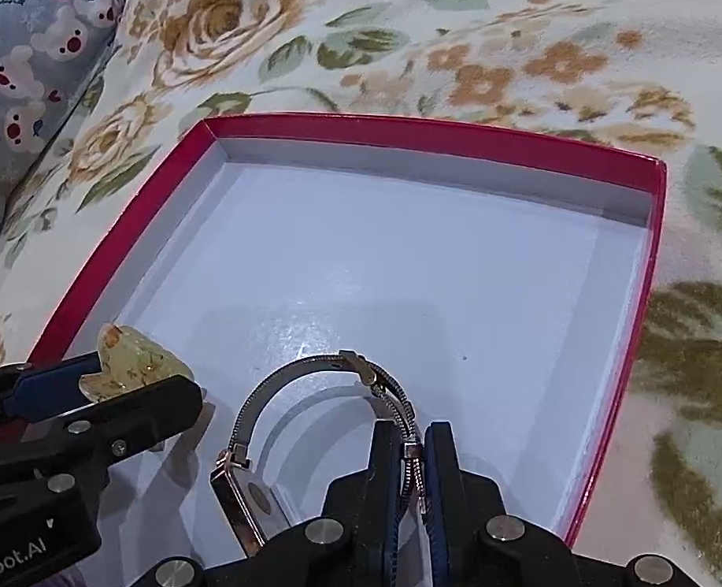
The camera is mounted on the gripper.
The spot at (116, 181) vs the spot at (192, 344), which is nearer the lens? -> The spot at (192, 344).
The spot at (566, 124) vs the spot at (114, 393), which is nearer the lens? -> The spot at (114, 393).
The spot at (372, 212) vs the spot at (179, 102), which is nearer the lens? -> The spot at (372, 212).
